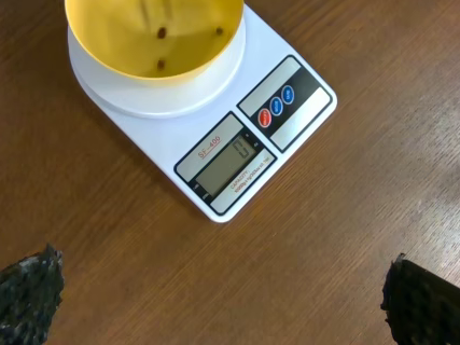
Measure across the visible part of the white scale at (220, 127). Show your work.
Real span: about 15.1 cm
Edges: (134, 141), (258, 17)
Span in pixels = sqrt((258 - 134)^2 + (141 - 17)^2) = 175 px
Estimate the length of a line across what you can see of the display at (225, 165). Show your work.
Real span: about 5.0 cm
Edges: (204, 188), (247, 143)
Span in pixels = sqrt((247 - 204)^2 + (188 - 143)^2) = 62 px
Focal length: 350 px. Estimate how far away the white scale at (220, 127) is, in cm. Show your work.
Depth = focal length * real span / span in pixels = 350 * 15.1 / 175 = 30.2 cm
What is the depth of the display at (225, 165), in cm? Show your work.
Depth = focal length * real span / span in pixels = 350 * 5.0 / 62 = 28.2 cm
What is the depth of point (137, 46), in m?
0.273
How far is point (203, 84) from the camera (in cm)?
27.7
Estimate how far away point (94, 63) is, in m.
0.272
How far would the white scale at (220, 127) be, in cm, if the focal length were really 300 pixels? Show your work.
Depth = focal length * real span / span in pixels = 300 * 15.1 / 175 = 25.9 cm
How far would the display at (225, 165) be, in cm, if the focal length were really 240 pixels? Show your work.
Depth = focal length * real span / span in pixels = 240 * 5.0 / 62 = 19.4 cm
